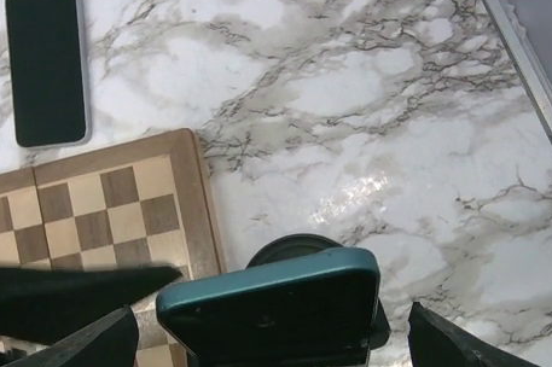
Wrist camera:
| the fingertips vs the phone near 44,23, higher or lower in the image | lower |
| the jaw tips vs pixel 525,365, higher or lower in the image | higher |
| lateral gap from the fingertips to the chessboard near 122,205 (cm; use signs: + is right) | -13.5 |
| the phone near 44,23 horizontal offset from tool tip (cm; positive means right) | -21.6 |
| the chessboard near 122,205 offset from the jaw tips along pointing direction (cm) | 21.1 |
